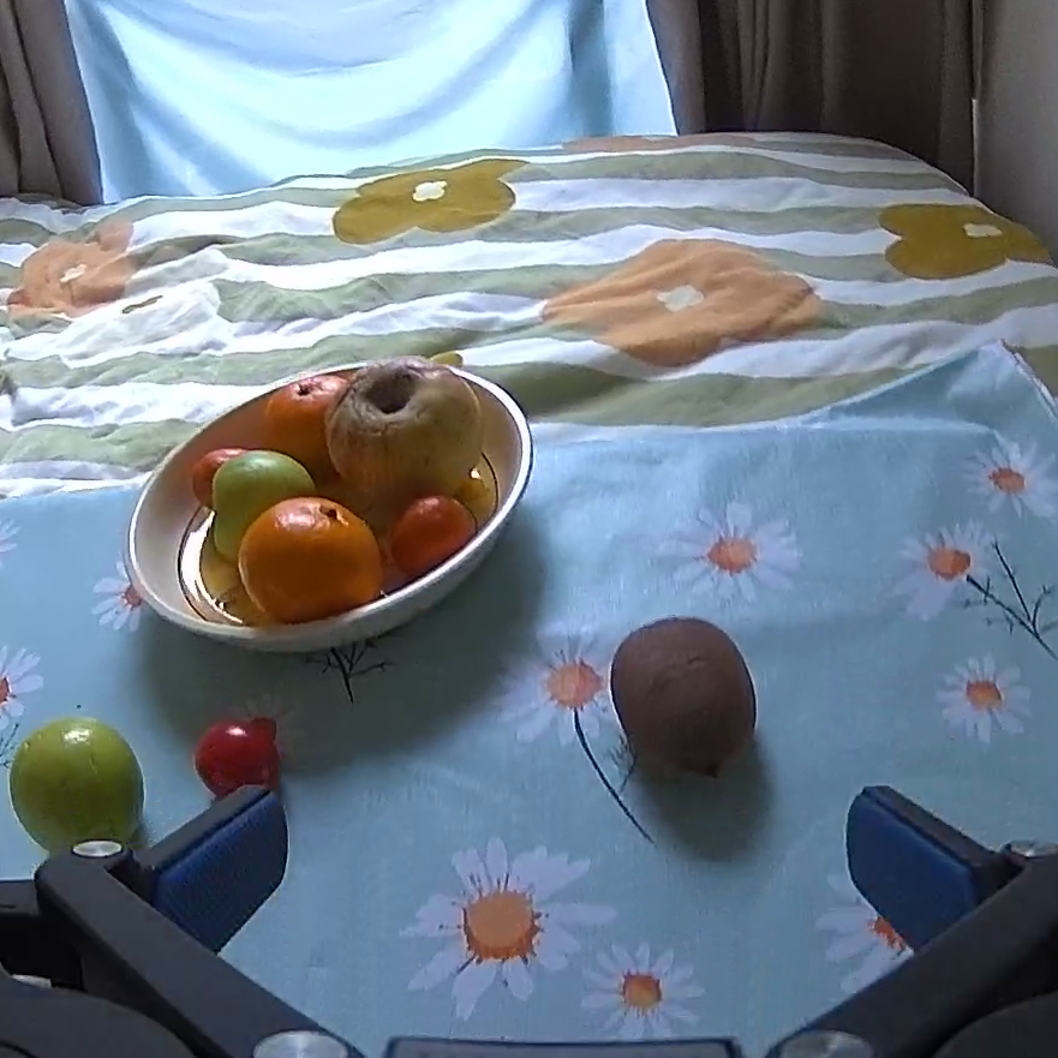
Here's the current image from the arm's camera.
1. A list of the two items meant to run from right to left was accidentally written left to right. Which item heads that mistaken list, the small red fruit at (238, 755) or the brown kiwi?
the small red fruit
2. Does moving the loose green apple rightward, as the camera sees it, eat into the gap between it and the small red fruit at (238, 755)?
yes
3. After the brown kiwi and the loose green apple trade places, the brown kiwi ends up on which side of where it started in the image, left or right?
left
